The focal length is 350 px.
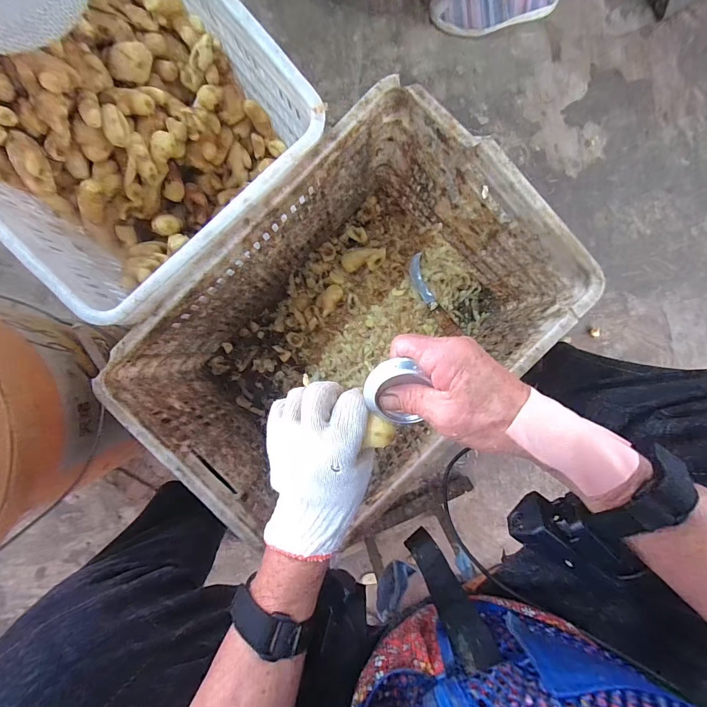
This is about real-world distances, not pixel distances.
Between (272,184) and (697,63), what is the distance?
0.877m

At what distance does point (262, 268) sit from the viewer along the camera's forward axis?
20.37 inches

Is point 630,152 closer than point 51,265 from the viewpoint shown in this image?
No

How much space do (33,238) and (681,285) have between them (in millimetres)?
1062

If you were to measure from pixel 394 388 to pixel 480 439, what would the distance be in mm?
72

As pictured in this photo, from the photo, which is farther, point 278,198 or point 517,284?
point 517,284

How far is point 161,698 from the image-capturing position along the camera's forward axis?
0.249m

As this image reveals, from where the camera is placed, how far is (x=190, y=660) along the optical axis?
0.266 m

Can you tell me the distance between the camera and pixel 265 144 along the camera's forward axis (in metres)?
0.568

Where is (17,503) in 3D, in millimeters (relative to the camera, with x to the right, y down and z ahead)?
(-336, 150, 354)

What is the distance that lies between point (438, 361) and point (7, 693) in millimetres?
343

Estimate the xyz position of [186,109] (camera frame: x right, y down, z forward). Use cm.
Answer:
(-23.6, -34.4, 49.8)

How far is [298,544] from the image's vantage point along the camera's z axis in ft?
0.890

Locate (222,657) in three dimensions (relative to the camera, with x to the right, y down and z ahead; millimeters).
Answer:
(-95, 221, 257)

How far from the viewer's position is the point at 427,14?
675 millimetres

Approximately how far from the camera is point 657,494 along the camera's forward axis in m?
0.202

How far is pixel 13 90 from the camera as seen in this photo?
17.71 inches

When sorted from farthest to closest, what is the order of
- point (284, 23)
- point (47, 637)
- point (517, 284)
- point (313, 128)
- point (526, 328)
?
point (284, 23), point (517, 284), point (526, 328), point (313, 128), point (47, 637)

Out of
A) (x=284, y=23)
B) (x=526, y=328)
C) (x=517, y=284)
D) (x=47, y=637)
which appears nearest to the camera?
(x=47, y=637)

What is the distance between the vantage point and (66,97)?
442 mm

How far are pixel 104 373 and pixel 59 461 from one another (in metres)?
0.112

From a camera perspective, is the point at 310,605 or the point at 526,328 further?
the point at 526,328

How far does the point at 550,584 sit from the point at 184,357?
55.2 centimetres
